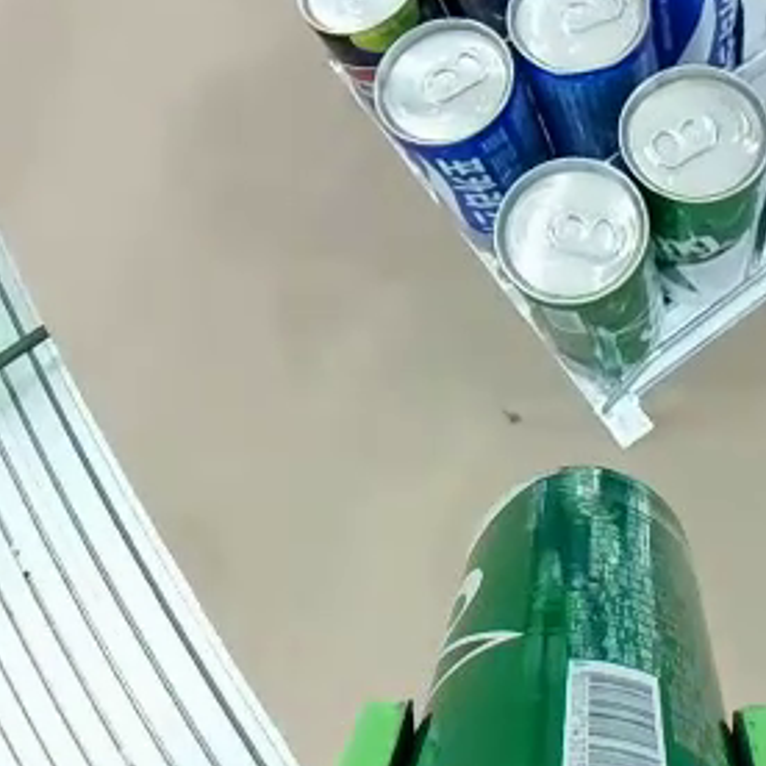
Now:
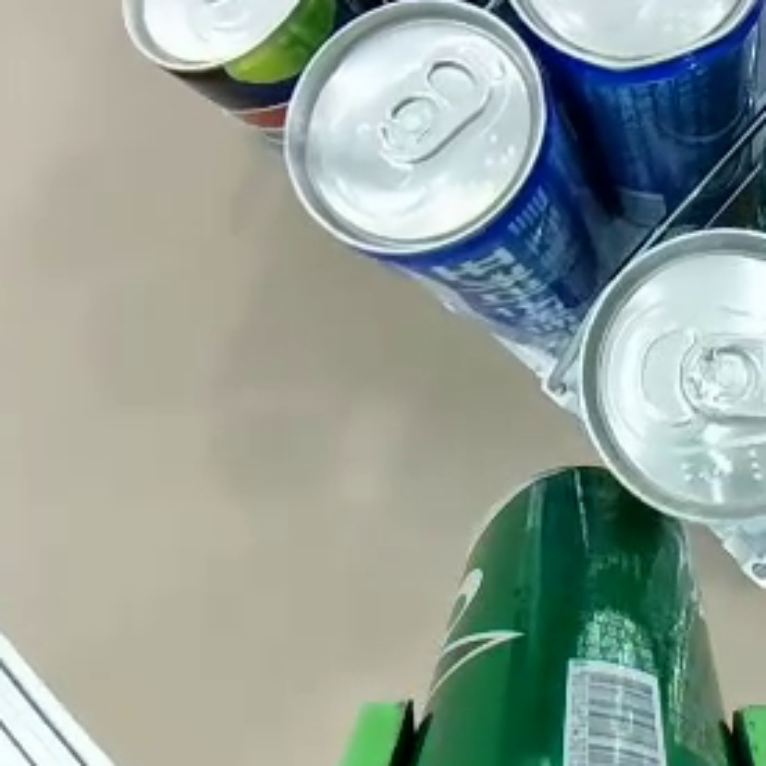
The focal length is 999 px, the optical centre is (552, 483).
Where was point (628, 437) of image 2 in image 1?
[515, 256]
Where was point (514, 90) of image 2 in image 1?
[499, 75]
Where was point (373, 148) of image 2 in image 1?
[420, 91]
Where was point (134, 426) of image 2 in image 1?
[220, 270]
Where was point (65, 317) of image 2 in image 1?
[188, 190]
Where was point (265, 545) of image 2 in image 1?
[290, 364]
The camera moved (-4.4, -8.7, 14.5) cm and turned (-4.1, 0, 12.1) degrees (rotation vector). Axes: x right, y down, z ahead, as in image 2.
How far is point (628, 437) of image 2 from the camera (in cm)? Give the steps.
Match in image 1: (515, 256)
Lens distortion: small
Without the rotation = (515, 256) rotated by (4.1, 0, -12.1) degrees = (459, 193)
Disparity in y = 193 − 437 = -244 px
Pixels from centre = 193 − 483 = -290 px
Depth = (focal length × move down − pixels from centre × move ahead) / disparity = (999 × (-8.7) − (-290) × 14.5) / (-244) = (-8691.3 − (-4205)) / (-244) = -4486.3 / (-244) = 18.4 cm
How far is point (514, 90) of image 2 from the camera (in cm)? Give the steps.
Match in image 1: (499, 75)
Lens distortion: too large to triangulate
Estimated depth ≈ 17.7 cm
